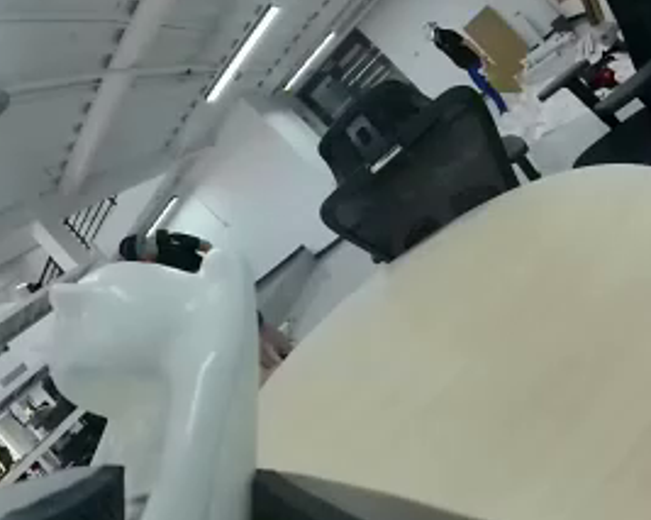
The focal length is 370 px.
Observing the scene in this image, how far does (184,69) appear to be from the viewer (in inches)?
132.64

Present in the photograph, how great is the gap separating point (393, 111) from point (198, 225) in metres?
5.751

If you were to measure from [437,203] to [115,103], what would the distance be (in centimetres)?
276.6

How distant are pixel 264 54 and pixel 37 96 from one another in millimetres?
3579

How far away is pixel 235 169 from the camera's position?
5749 millimetres

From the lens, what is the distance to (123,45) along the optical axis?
2.328 m

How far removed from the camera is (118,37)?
89.53 inches

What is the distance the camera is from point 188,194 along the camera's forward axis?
5949 mm

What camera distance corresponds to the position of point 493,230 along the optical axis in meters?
0.830

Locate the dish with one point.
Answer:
(169, 408)

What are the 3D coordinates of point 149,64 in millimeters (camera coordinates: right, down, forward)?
(-1429, -1790, 2862)

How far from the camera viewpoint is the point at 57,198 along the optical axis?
297.6 centimetres

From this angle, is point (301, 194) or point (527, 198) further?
point (301, 194)

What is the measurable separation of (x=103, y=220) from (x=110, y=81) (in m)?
3.547

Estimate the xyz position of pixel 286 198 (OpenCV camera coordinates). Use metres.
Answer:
(-0.587, -0.966, 5.913)

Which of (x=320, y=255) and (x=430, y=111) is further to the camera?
(x=320, y=255)

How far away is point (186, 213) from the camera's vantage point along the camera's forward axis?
6.091 m

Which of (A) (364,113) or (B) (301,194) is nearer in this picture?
(A) (364,113)
